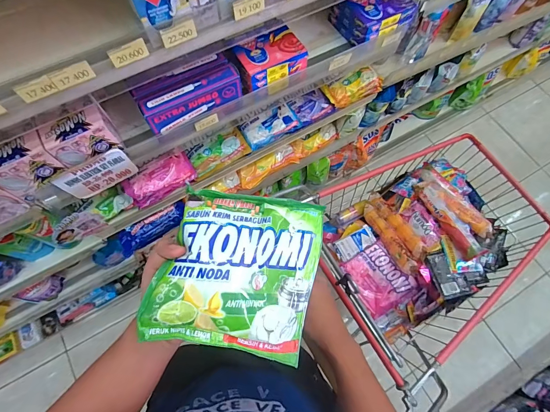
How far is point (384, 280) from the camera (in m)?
0.76
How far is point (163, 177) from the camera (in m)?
0.78
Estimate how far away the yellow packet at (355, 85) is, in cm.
93.4
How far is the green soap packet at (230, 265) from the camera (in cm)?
31.9
